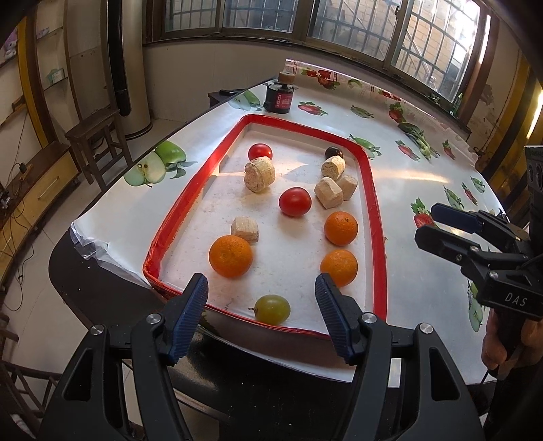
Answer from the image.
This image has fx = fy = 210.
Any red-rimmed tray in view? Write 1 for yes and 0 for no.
1

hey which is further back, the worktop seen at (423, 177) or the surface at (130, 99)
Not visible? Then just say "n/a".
surface at (130, 99)

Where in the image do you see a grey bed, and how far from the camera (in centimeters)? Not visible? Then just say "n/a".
n/a

